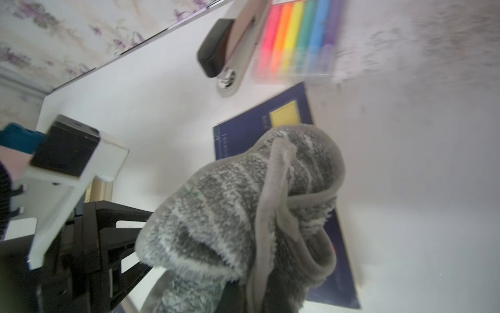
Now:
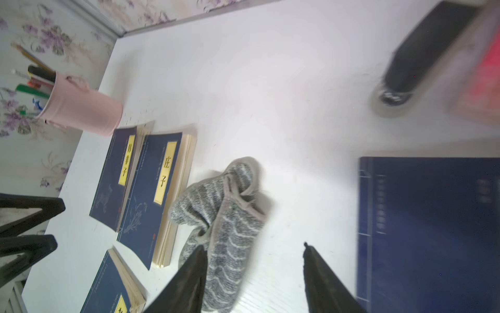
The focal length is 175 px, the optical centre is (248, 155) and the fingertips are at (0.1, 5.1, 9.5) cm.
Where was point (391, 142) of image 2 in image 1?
[230, 112]
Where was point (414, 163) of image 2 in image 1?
[235, 119]
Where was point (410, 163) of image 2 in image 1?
[234, 120]
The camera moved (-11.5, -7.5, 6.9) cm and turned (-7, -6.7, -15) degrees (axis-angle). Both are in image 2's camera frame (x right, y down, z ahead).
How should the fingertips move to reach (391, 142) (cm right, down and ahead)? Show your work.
Match in image 1: (230, 112)
Lens distortion: small
With the camera's turn undone = (230, 112) rotated by (7, 6.7, 15) degrees = (265, 88)
Parallax in x = 265 - 391 = -126 px
Pixels from centre = 265 - 248 = 17 px
Depth = (focal length * move right - pixels from centre * move ahead) / parallax = (175 * (-11.5) - 17 * 6.9) / (-126) = (-2012.5 - 117.3) / (-126) = -2129.8 / (-126) = 16.9 cm
Right of the camera = (x - centre x) * depth / focal length = (391 - 248) * 16.9 / 175 = 13.8 cm
Down from the camera = (y - centre y) * depth / focal length = (142 - 155) * 16.9 / 175 = -1.3 cm
From the fingertips = (right, down, depth) - fingertips = (13.8, -1.3, 16.9) - (0.1, 5.1, 9.5) = (13.7, -6.4, 7.4) cm
Would closing now pinch that exact spot? no
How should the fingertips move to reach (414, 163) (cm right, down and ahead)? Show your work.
Match in image 1: (235, 119)
Lens distortion: small
With the camera's turn undone = (235, 119) rotated by (7, 6.7, 15) degrees = (268, 97)
Parallax in x = 268 - 414 = -146 px
Pixels from centre = 268 - 248 = 20 px
Depth = (focal length * move right - pixels from centre * move ahead) / parallax = (175 * (-11.5) - 20 * 6.9) / (-146) = (-2012.5 - 138) / (-146) = -2150.5 / (-146) = 14.7 cm
Right of the camera = (x - centre x) * depth / focal length = (414 - 248) * 14.7 / 175 = 13.9 cm
Down from the camera = (y - centre y) * depth / focal length = (163 - 155) * 14.7 / 175 = 0.7 cm
From the fingertips = (right, down, depth) - fingertips = (13.9, 0.7, 14.7) - (0.1, 5.1, 9.5) = (13.8, -4.4, 5.2) cm
Would closing now pinch that exact spot? no
